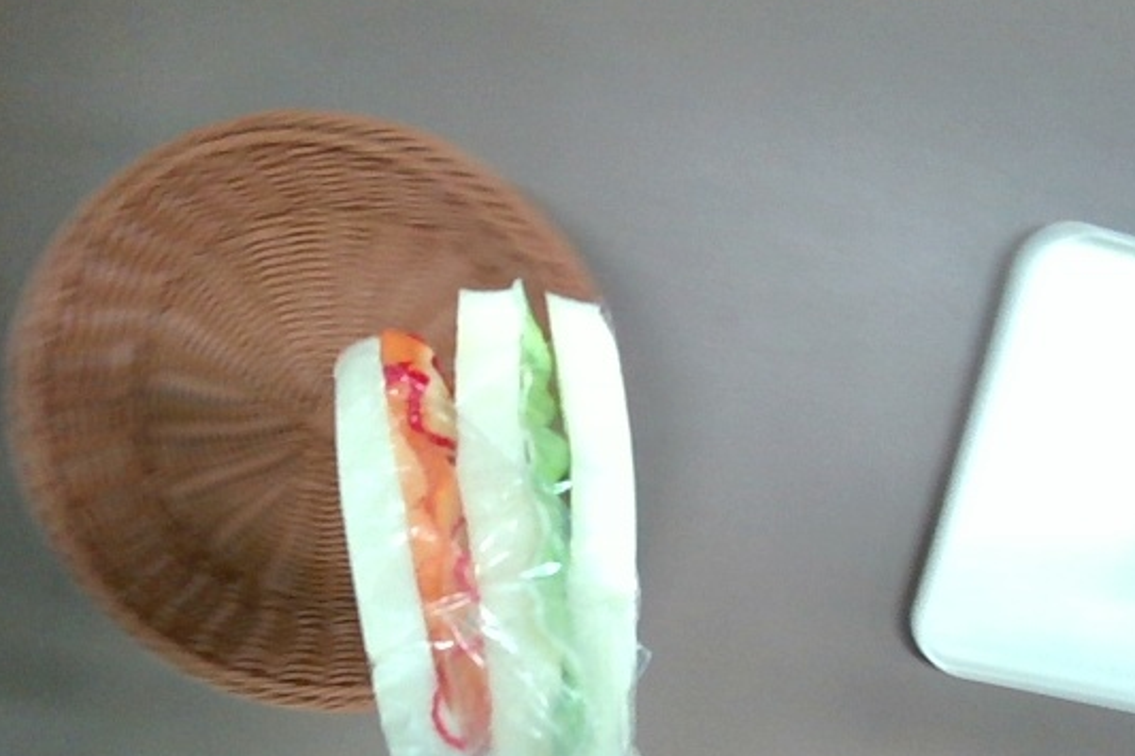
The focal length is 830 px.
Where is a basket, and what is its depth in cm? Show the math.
Location: (190, 311)
Opposite edges: (128, 627), (400, 125)
Size in the image = sqrt((400 - 128)**2 + (627 - 125)**2) = 571 px
Actual size ~ 28.3 cm
Distance = focal length * actual size / size in the image = 830 * 28.3 / 571 = 41.1 cm
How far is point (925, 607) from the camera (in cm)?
49.4
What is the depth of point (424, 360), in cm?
16.2
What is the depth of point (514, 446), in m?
0.15
